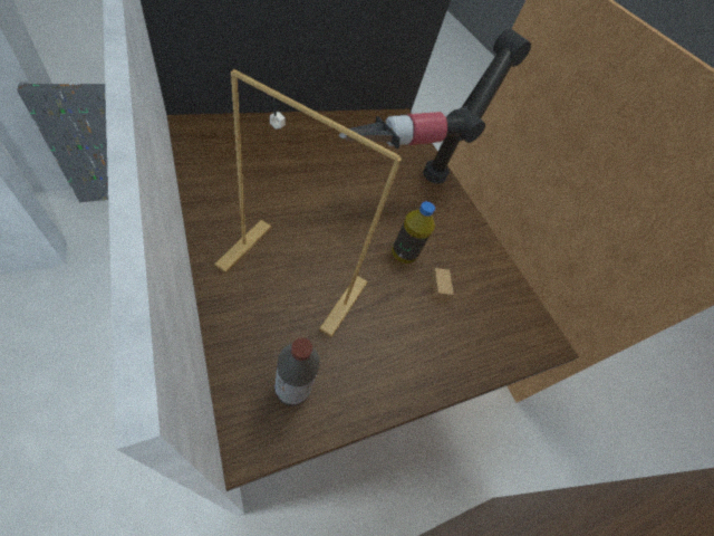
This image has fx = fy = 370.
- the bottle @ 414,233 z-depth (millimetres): 817
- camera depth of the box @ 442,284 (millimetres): 857
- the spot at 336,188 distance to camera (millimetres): 1002
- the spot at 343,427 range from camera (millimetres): 658
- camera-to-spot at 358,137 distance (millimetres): 485
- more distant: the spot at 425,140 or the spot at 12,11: spot at 12,11
